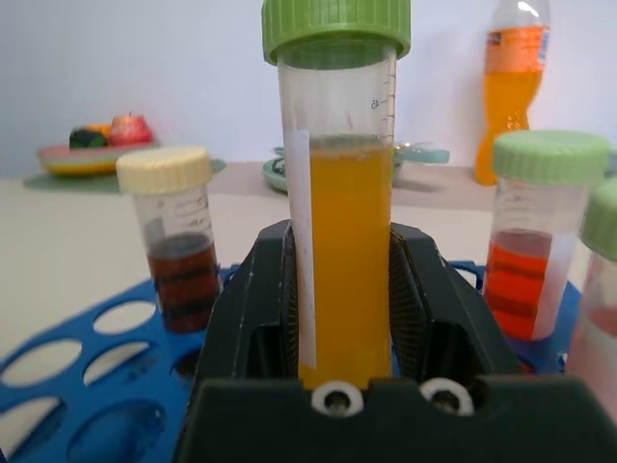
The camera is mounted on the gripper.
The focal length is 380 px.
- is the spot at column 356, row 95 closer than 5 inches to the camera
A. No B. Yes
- B
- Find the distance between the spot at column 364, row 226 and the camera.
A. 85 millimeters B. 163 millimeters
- A
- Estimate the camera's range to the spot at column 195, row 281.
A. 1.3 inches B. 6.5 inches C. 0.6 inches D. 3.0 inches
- B
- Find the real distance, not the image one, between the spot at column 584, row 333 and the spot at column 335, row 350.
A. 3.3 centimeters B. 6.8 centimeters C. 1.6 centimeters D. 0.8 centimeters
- B
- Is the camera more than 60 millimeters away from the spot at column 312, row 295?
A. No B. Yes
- B
